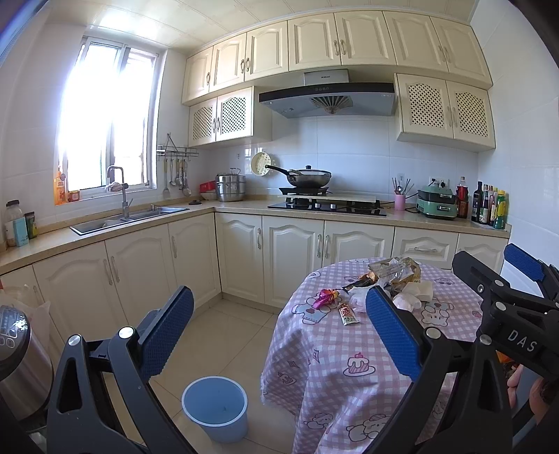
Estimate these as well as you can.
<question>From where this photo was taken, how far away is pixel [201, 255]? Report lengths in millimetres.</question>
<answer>1452 millimetres.</answer>
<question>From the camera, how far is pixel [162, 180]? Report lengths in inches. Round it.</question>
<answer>66 inches.</answer>
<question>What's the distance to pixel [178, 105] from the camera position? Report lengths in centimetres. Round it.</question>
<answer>167 centimetres.</answer>
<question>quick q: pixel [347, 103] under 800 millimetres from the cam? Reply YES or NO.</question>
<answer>NO.</answer>
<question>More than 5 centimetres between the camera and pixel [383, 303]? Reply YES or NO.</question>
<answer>YES.</answer>
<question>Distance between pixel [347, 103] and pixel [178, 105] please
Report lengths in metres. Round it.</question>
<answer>1.52 metres.</answer>
